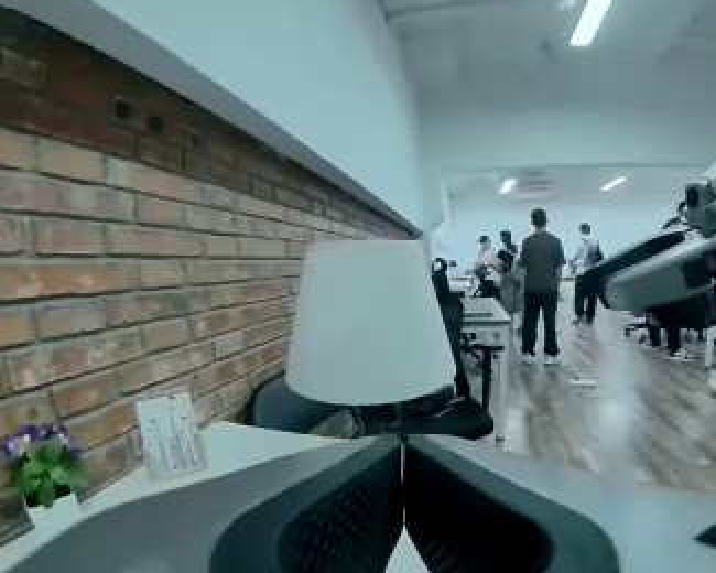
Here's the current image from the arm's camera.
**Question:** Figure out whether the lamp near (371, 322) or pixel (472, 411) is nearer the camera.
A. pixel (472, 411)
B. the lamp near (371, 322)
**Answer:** B. the lamp near (371, 322)

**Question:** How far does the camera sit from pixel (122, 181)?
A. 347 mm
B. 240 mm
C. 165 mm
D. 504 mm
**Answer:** D. 504 mm

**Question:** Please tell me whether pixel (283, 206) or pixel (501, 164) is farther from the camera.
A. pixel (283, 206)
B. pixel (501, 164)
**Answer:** B. pixel (501, 164)

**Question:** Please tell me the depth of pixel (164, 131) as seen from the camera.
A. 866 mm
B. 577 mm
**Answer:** B. 577 mm

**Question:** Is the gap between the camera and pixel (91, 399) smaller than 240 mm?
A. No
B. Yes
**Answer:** A. No

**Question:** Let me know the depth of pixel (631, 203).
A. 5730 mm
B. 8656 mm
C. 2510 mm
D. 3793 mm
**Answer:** D. 3793 mm

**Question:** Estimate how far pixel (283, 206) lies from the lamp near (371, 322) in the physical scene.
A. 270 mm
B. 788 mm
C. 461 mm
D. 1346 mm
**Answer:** B. 788 mm

